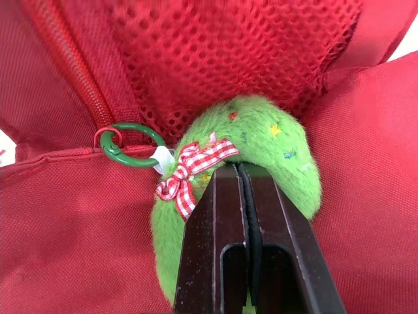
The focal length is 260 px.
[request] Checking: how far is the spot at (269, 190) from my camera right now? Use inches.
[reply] 2.9 inches
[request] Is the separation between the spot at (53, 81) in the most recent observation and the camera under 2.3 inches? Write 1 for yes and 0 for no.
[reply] 0
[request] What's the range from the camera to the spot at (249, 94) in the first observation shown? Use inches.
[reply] 4.0 inches
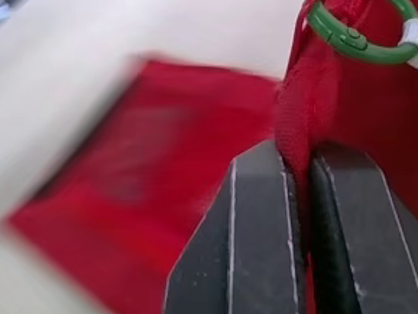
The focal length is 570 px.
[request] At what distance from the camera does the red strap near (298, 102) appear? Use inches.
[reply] 3.6 inches
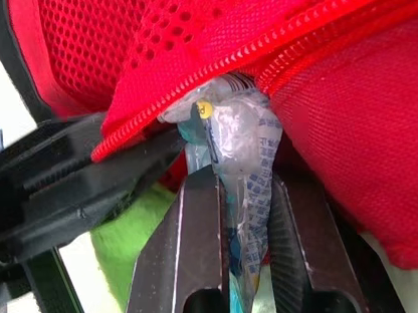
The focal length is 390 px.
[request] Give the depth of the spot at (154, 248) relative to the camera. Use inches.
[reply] 2.7 inches
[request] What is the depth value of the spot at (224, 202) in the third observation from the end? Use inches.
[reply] 2.6 inches
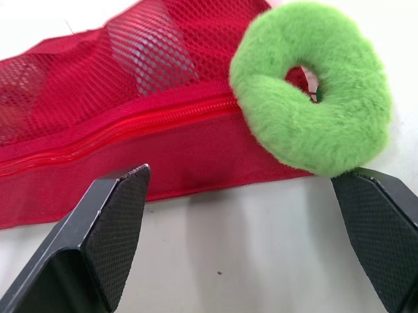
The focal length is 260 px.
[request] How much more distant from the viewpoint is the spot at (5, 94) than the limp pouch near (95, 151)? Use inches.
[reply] 1.6 inches
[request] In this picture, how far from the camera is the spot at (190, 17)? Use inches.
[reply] 5.2 inches
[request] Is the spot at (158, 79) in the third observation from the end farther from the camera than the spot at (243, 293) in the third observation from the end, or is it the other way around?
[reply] the spot at (158, 79) in the third observation from the end
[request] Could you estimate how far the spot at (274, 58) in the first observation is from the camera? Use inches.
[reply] 3.7 inches
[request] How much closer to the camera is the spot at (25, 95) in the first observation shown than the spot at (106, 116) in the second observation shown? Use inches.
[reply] 14.4 inches
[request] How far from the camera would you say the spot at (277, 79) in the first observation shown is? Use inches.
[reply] 4.0 inches
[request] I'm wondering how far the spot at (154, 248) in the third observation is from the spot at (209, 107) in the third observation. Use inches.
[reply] 1.2 inches
